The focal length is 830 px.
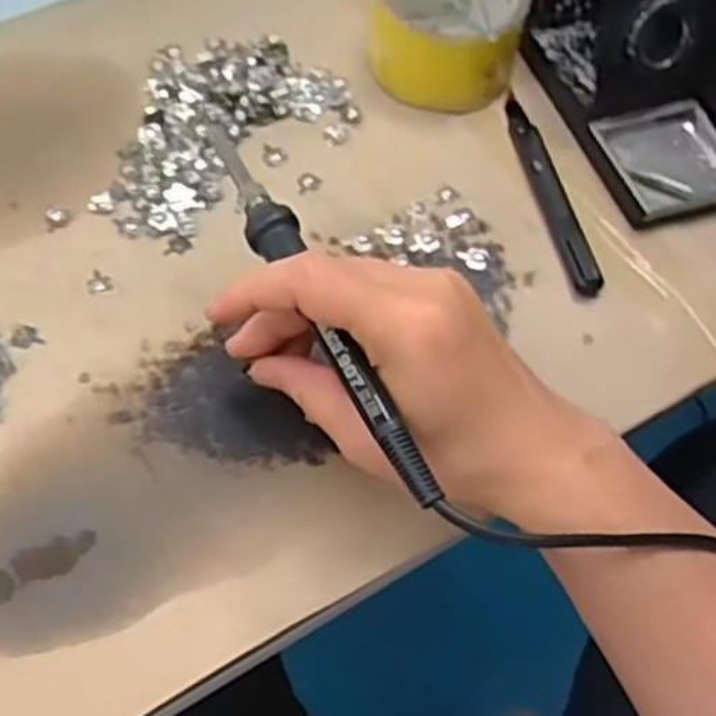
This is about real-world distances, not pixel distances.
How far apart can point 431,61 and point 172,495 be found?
0.911 feet

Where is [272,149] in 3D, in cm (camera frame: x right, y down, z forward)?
(-4.9, -11.5, 48.3)

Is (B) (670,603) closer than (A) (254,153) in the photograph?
Yes

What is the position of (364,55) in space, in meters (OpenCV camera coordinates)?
(0.003, -0.177, 0.517)

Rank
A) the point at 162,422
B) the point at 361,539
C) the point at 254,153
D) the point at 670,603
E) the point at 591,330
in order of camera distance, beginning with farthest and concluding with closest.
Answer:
the point at 254,153 → the point at 591,330 → the point at 162,422 → the point at 361,539 → the point at 670,603

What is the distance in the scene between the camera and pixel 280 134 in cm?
48.9

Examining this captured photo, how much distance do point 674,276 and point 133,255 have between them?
0.286 m

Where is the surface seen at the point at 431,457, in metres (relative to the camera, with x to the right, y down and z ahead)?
(0.027, 0.039, 0.316)

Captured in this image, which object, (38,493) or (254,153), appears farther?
(254,153)

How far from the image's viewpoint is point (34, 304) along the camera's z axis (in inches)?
16.49

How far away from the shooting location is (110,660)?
32.9cm

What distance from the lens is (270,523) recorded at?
362 millimetres

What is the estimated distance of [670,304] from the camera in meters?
0.448

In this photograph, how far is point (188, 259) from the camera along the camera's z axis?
44.1 centimetres

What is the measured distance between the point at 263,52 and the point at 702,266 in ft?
0.925

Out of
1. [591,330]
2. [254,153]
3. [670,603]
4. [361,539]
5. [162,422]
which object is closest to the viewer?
[670,603]

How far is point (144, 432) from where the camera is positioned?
385 millimetres

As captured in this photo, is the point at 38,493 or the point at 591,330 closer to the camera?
the point at 38,493

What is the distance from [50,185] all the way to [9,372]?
11.9 centimetres

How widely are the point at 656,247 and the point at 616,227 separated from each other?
0.94 inches

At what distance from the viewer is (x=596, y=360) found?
42.6 cm

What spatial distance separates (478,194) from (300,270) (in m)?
0.192

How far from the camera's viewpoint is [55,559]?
35.1 centimetres
